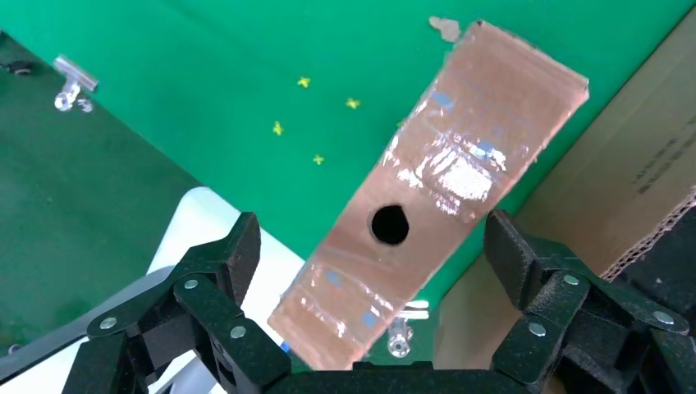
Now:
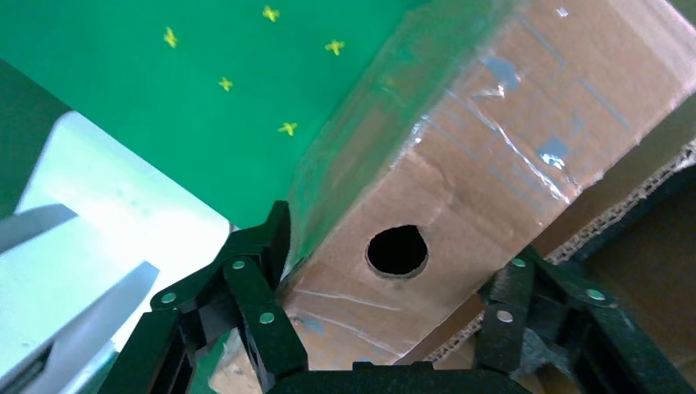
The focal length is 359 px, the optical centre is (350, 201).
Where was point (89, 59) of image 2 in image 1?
[217, 145]
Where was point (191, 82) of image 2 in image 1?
[290, 158]
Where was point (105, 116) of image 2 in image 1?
[225, 187]
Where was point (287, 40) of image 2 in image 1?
[366, 122]
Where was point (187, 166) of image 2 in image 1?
[284, 224]
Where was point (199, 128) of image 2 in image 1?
[295, 193]
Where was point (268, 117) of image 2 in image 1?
[350, 183]
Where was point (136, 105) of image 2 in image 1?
[248, 177]
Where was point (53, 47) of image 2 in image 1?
[195, 139]
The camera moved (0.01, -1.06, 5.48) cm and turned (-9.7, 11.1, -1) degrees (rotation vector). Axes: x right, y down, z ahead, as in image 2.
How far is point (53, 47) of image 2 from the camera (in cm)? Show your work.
In image 1: (195, 139)
Lens distortion: small
Corrected for the turn = (195, 139) rotated by (9.7, -11.1, 1) degrees = (95, 58)
Parallax in x = 95 − 53 = 42 px
Pixels from centre = 95 − 350 = -255 px
Depth = (focal length × move right − pixels from centre × move ahead) ÷ parallax = (359 × 0.01 − (-255) × 5.48) ÷ 42 = (3.59 − (-1397.4)) ÷ 42 = 1400.99 ÷ 42 = 33.4 cm
